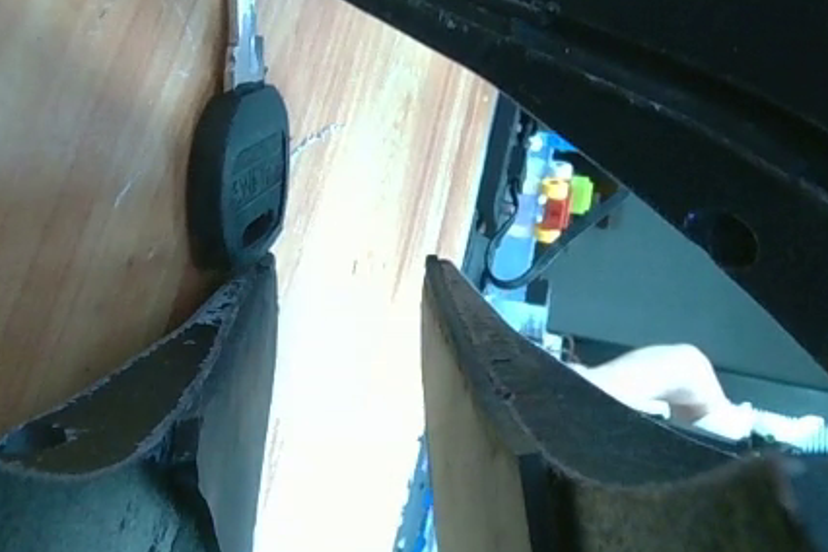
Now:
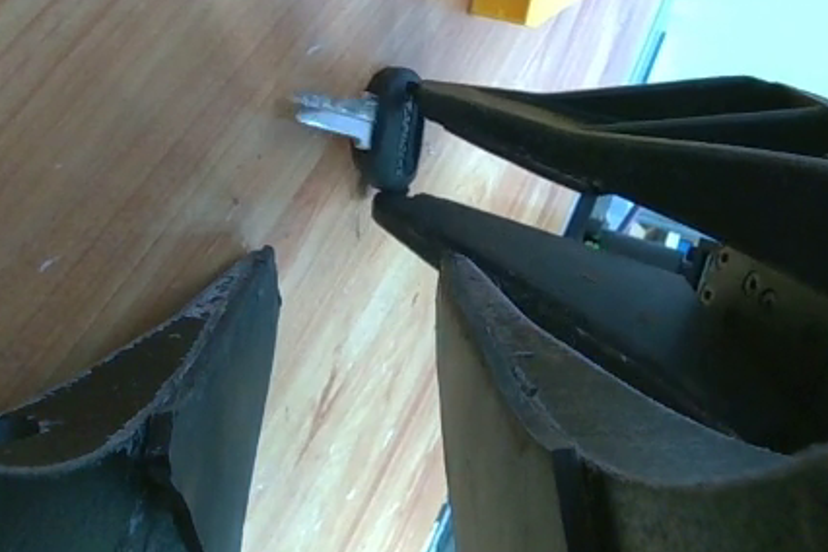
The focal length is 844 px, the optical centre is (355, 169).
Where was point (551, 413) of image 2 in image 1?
on the gripper
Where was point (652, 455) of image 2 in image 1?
on the gripper
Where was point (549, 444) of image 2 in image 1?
on the gripper
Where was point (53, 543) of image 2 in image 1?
on the gripper
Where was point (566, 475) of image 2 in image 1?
on the gripper
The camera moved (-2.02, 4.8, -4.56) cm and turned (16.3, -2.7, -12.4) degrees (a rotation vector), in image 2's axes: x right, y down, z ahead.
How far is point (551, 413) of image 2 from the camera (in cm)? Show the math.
In image 1: it moves with the camera, so can't triangulate
Depth ≈ 8.1 cm
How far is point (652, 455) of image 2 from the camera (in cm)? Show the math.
In image 1: it moves with the camera, so can't triangulate
Depth ≈ 6.6 cm
